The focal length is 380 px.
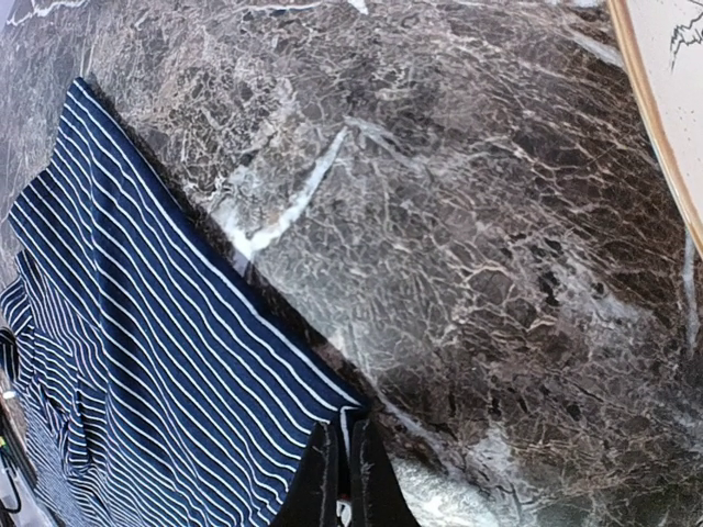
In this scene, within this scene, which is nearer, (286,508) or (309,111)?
(286,508)

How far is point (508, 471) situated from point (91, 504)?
0.881 ft

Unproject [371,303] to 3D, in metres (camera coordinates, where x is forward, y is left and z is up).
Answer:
(0.096, -0.008, -0.010)

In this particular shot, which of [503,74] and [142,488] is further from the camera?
[142,488]

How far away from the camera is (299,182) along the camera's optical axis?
0.333ft

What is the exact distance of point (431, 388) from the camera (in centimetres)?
9.1

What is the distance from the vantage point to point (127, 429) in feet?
0.452

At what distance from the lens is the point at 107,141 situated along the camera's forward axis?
0.135 m

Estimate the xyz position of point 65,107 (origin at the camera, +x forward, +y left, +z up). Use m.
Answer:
(0.151, 0.147, 0.083)

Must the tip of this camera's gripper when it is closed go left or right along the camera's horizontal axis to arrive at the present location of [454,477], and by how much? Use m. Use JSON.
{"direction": "right", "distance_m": 0.031}

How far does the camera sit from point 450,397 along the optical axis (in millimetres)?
89

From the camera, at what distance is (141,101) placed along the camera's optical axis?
0.129 metres

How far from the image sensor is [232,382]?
113 mm

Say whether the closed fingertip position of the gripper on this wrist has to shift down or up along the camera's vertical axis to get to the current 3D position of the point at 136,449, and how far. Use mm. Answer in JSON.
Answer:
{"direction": "down", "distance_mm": 32}

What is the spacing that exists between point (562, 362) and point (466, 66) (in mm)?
75

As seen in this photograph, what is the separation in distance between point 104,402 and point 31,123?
0.195 m

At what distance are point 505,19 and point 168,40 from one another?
0.406ft

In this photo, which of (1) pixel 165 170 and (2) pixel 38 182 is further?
(2) pixel 38 182

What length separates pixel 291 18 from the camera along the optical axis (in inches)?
3.90

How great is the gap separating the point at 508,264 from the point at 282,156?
67mm

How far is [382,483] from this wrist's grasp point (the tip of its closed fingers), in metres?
0.025

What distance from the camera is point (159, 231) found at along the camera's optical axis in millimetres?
123

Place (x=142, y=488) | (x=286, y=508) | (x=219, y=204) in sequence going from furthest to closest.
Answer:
(x=142, y=488), (x=219, y=204), (x=286, y=508)

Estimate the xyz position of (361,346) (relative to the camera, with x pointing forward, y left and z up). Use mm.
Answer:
(98, -5, -22)

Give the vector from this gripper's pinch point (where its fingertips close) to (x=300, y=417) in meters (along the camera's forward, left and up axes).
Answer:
(0.009, 0.012, 0.007)

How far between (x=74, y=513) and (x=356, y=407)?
0.320 meters

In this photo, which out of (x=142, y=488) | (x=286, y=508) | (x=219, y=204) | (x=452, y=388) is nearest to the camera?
(x=286, y=508)
